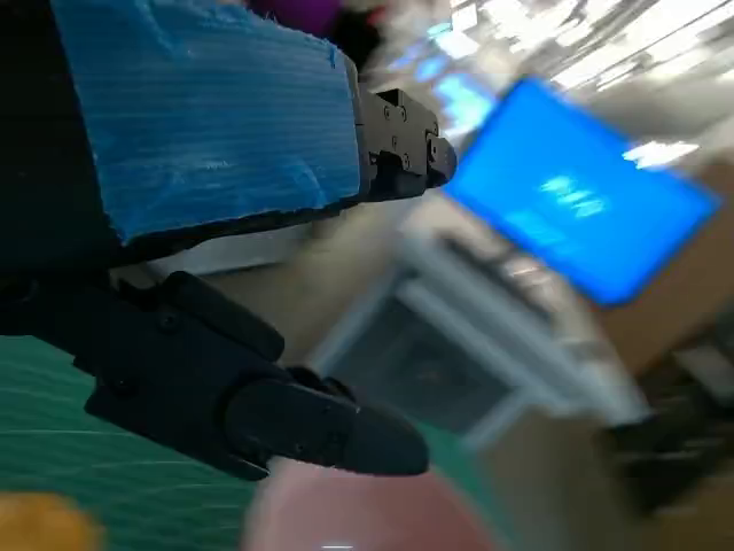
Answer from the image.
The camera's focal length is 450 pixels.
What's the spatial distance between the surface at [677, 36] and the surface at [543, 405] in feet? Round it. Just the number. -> 14
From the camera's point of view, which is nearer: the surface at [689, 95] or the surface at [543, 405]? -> surface at [543, 405]
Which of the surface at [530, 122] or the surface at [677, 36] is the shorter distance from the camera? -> surface at [530, 122]
